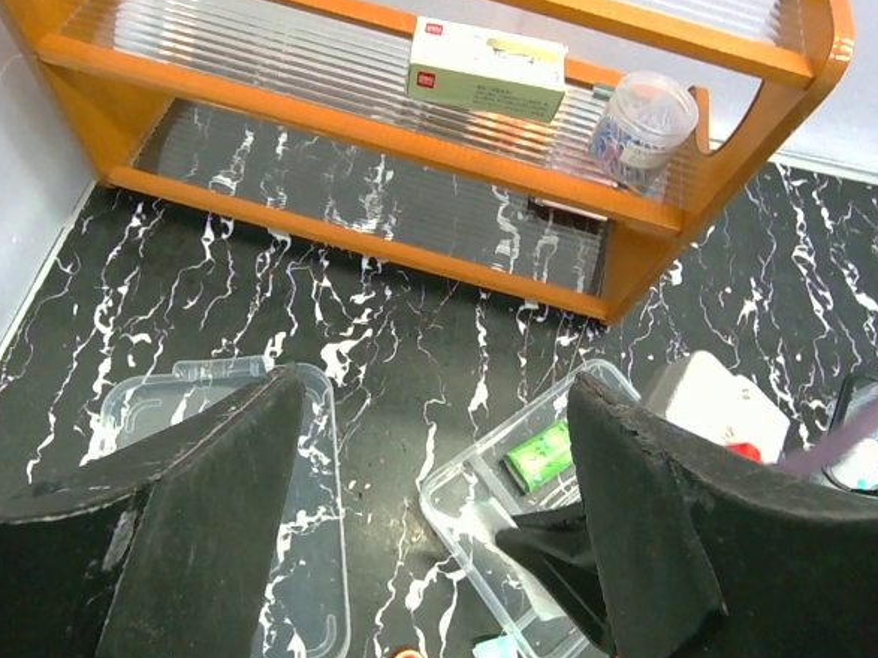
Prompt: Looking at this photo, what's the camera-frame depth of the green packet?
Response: 18.1 inches.

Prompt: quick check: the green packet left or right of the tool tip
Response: Right.

